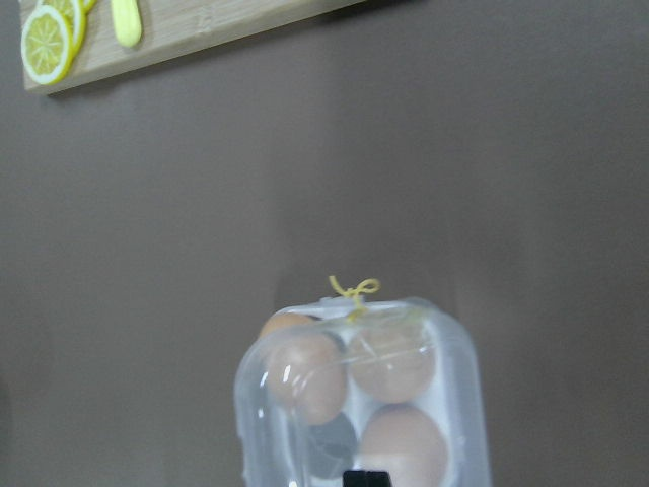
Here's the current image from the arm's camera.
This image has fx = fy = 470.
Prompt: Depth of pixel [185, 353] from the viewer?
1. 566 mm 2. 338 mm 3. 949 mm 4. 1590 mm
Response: 2.

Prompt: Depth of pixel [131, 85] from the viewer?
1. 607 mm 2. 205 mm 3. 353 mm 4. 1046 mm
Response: 3.

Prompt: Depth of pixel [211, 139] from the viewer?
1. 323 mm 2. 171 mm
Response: 1.

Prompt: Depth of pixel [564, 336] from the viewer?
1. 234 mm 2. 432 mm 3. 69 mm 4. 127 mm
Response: 1.

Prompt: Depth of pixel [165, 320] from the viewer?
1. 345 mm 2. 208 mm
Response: 1.

